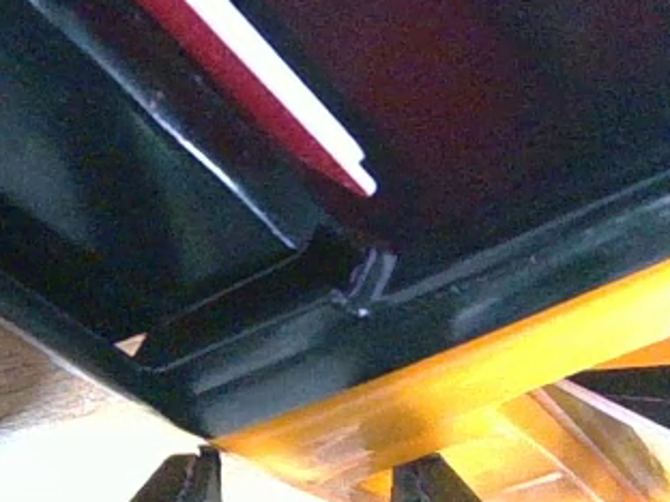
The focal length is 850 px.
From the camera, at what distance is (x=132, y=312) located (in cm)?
8.2

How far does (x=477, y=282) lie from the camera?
0.229 ft

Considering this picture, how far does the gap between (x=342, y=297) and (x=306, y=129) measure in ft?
0.05

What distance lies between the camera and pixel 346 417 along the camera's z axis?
0.263 ft

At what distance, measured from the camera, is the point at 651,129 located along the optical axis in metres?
0.07

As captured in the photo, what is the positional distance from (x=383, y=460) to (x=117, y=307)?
0.102ft

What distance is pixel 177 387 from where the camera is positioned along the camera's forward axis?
0.08 meters

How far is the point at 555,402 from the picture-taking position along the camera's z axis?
94 mm

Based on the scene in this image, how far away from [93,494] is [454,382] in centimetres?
5.9

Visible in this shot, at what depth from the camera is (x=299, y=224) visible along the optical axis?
7.6 centimetres

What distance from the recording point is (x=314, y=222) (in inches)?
3.02

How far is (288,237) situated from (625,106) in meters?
0.03

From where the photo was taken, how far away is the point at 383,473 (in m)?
0.09

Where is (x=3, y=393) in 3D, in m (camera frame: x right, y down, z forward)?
(-0.040, 0.017, 0.099)

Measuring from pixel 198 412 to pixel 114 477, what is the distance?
41mm

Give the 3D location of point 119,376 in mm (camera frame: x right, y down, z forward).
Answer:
(-21, 12, 81)

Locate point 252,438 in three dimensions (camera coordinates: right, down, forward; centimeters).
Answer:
(-0.8, 1.8, 8.3)
